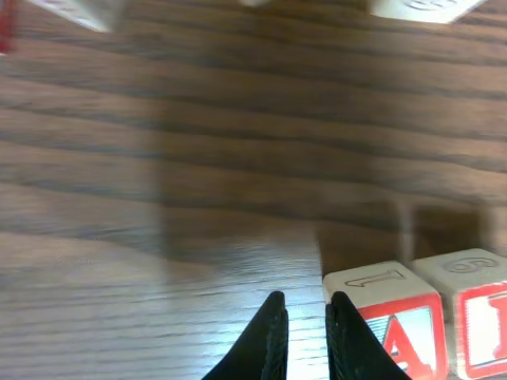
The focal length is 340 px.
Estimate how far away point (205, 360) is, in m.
0.121
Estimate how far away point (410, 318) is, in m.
0.097
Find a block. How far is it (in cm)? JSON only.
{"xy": [394, 300], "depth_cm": 9.7}
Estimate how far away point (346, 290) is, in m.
0.108
